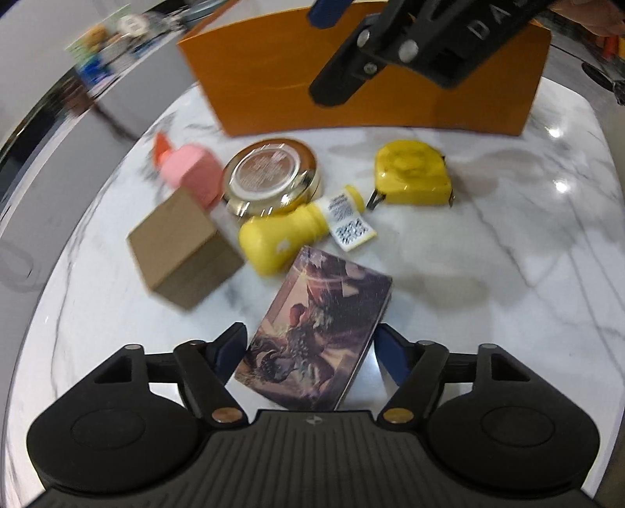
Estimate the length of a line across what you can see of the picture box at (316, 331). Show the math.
Real span: about 5.1 cm
Opposite edges: (269, 307), (365, 357)
Span in the image = sqrt((365 - 269)^2 + (357 - 307)^2) = 108 px
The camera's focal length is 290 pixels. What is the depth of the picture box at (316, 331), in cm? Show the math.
Depth = focal length * real span / span in the image = 290 * 5.1 / 108 = 13.7 cm
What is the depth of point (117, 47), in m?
0.78
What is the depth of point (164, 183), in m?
0.26
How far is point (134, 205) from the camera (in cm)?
25.4
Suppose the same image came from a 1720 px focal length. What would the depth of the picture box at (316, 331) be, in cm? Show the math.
Depth = focal length * real span / span in the image = 1720 * 5.1 / 108 = 81.2 cm
